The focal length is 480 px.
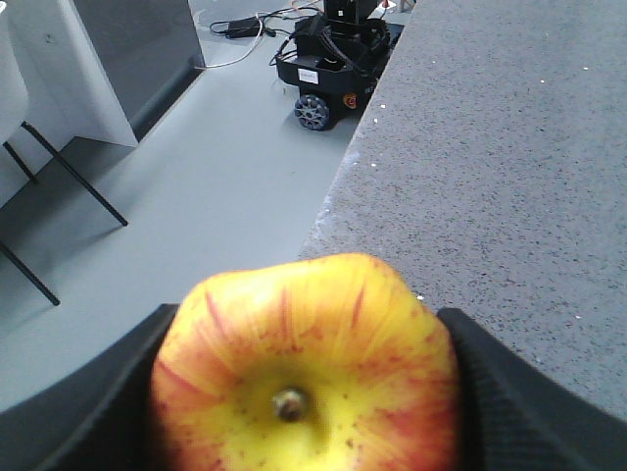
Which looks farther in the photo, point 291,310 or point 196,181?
point 196,181

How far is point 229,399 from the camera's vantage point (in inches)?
3.58

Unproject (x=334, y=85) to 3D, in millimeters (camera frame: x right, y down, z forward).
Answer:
(86, -512, 1857)

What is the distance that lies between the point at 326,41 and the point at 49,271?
128.4cm

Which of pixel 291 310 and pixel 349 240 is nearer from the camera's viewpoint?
pixel 291 310

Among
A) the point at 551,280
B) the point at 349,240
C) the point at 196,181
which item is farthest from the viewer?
the point at 196,181

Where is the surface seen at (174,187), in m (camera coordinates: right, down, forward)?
(-0.522, -0.119, 1.845)

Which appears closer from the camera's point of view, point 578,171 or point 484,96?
point 578,171

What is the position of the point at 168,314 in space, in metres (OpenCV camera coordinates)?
(-0.032, 0.021, 0.109)

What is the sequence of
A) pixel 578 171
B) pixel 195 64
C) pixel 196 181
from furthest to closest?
pixel 195 64, pixel 196 181, pixel 578 171

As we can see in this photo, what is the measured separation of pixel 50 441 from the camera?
0.068 meters

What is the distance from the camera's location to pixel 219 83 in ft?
7.542

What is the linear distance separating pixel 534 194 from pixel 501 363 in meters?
0.485

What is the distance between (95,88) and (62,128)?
33.2cm

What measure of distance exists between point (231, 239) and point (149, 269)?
0.281 meters

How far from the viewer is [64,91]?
6.305 feet

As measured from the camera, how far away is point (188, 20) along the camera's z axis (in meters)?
2.215

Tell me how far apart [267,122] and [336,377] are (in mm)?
2035

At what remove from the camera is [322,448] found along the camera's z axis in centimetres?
8.9

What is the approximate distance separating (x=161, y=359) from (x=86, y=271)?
66.12 inches

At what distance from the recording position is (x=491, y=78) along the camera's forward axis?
2.228 ft

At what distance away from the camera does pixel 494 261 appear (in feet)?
1.544

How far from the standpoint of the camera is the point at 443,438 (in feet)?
0.291
